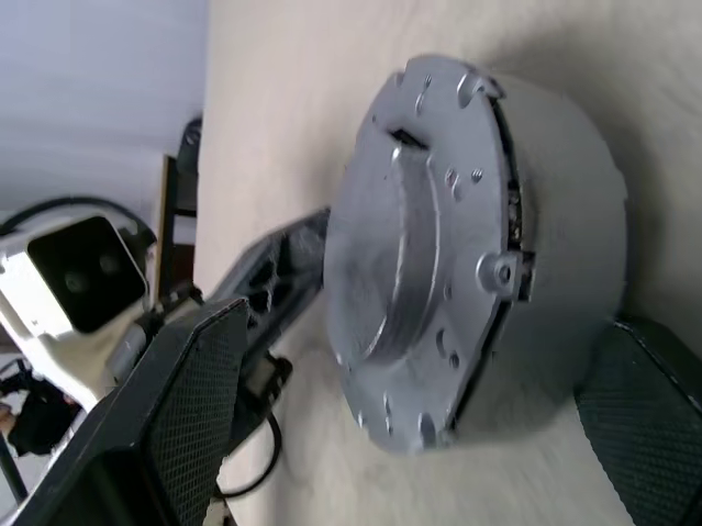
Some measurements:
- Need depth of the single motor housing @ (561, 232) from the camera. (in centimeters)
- 7 cm.
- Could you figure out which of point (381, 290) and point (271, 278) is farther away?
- Point (271, 278).
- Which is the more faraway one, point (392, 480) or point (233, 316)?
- Point (392, 480).
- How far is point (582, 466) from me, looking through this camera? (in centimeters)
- 9 cm.
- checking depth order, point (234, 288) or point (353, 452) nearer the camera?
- Point (234, 288).
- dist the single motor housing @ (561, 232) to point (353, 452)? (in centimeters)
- 14 cm.
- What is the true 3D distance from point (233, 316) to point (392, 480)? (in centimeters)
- 9 cm.
